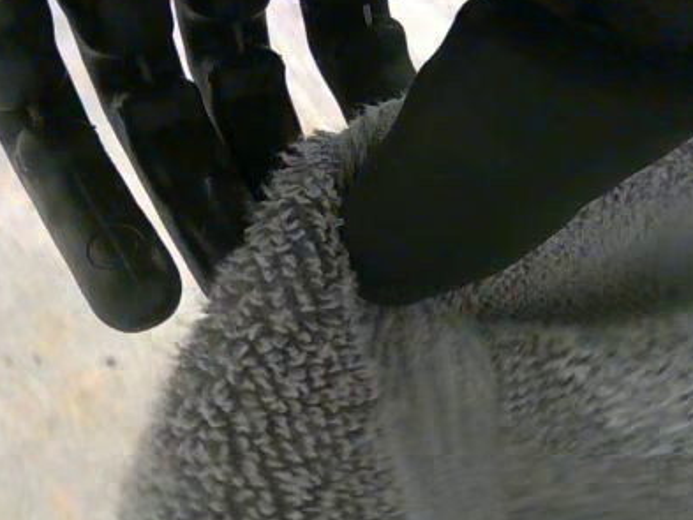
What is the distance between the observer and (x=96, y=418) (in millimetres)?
545

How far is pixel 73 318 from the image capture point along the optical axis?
580mm

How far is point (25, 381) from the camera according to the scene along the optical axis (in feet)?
1.793

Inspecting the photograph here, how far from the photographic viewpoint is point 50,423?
535mm

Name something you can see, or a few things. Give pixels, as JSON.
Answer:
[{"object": "fluffy grey terry-cloth towel", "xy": [551, 508]}]

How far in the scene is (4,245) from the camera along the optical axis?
596 millimetres
